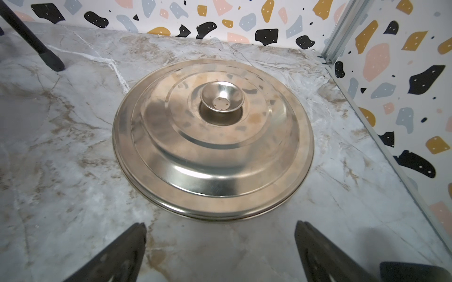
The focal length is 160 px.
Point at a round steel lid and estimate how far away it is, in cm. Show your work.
Location: (214, 139)
Opposite edges: (113, 129), (313, 150)
Size in the image = √((313 - 113)² + (150 - 129)²) = 201 px
Real size ≈ 24.6 cm
Distance = focal length · real size / size in the image = 160 · 24.6 / 201 = 19.6 cm
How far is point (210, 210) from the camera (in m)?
0.149
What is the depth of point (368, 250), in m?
0.143
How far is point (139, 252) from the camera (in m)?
0.087
